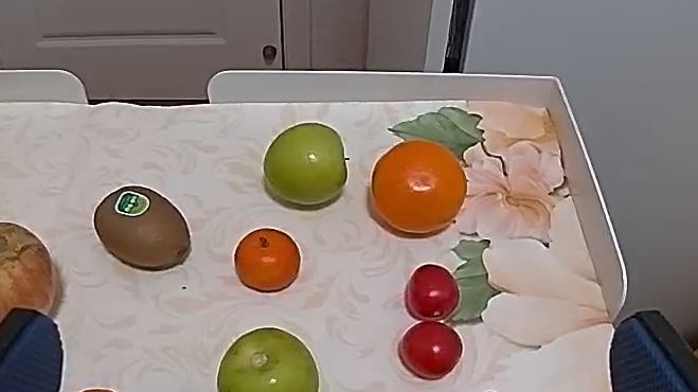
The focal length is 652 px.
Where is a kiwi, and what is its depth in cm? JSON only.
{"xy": [141, 228], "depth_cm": 37.8}
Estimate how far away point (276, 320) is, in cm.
37.1
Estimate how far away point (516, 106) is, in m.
0.494
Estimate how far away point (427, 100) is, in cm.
49.6
